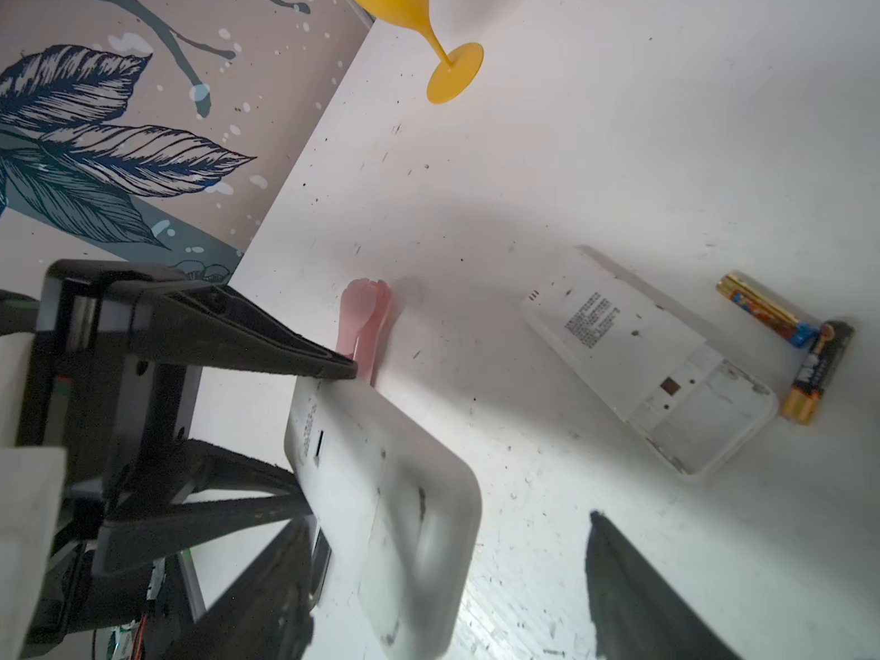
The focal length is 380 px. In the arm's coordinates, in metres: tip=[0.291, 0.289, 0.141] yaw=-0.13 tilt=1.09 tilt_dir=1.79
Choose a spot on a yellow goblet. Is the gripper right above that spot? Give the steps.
Yellow goblet: at (460, 67)
Where the gripper would land: (455, 534)
Gap right in the image ≈ -0.053 m
Gap up in the image ≈ 0.424 m
Image right, in the arm's axes = (cos(yaw), sin(yaw)) = (cos(-0.13), sin(-0.13)) = (0.992, -0.130)
Image up, in the arm's axes = (-sin(yaw), cos(yaw)) = (0.130, 0.992)
Move = gap right × image right + gap up × image up = -0.053 × (0.992, -0.130) + 0.424 × (0.130, 0.992) = (0.003, 0.427) m
Goal = tip + move = (0.291, 0.289) + (0.003, 0.427) = (0.294, 0.716) m
Distance to move = √(0.003² + 0.427²) = 0.427 m
Lined up (within 0.02 m)? 0.427 ≥ 0.02, so no
